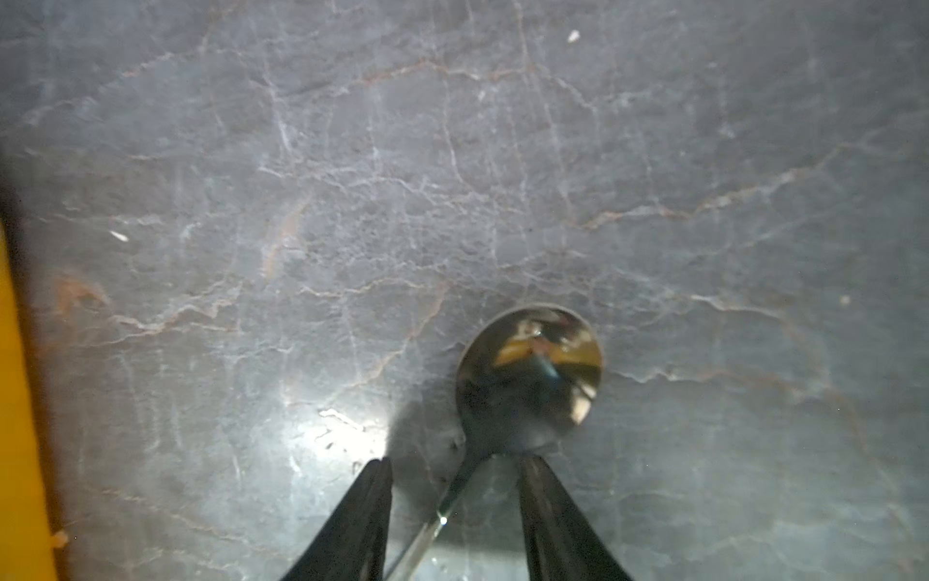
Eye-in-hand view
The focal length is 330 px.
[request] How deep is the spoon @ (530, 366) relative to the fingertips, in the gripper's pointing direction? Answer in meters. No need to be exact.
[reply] Looks like 0.01 meters.
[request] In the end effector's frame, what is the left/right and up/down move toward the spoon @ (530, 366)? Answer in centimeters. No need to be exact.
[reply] Move 2 centimeters to the right and 3 centimeters up.
